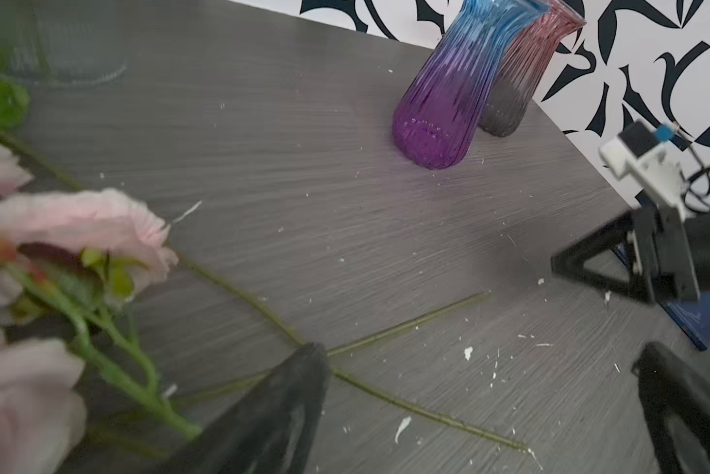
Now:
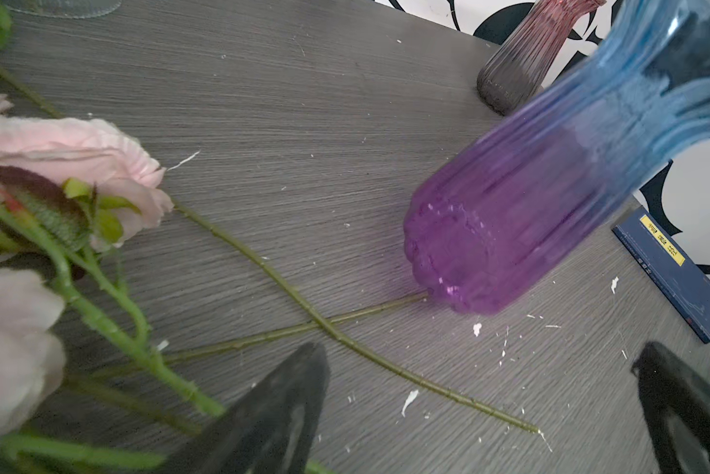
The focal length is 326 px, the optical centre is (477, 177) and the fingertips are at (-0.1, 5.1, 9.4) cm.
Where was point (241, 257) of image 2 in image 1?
[241, 301]
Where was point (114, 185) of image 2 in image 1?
[125, 248]
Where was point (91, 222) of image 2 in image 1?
[105, 283]
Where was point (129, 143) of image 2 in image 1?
[137, 208]
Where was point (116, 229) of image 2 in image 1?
[128, 284]
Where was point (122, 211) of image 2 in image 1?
[133, 268]
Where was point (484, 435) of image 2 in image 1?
[475, 457]
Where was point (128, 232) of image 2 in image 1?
[138, 286]
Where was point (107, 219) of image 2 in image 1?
[119, 276]
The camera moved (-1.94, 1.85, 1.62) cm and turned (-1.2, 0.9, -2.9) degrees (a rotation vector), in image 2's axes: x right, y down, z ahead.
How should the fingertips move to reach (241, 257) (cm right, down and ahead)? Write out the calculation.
Match in image 1: (241, 301)
Lens distortion: small, but non-square pixels can throw off triangulation
Depth: about 20.7 cm
Right of the camera: about -15.1 cm
Down from the camera: about 4.8 cm
From the fingertips = (right, down, depth) - fingertips = (-15.1, 4.8, 20.7) - (-0.1, 5.1, 9.4) = (-15.0, -0.3, 11.3) cm
Is that point where the fingertips would close? no
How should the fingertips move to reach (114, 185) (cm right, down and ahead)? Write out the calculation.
Match in image 1: (125, 248)
Lens distortion: small, but non-square pixels can throw off triangulation
Depth: about 15.2 cm
Right of the camera = (x - centre x) * depth / focal length = (114 - 477) * 15.2 / 326 = -16.9 cm
Down from the camera = (y - centre y) * depth / focal length = (185 - 177) * 15.2 / 326 = 0.4 cm
From the fingertips = (right, down, depth) - fingertips = (-16.9, 0.4, 15.2) - (-0.1, 5.1, 9.4) = (-16.8, -4.7, 5.8) cm
Is that point where the fingertips would close? no
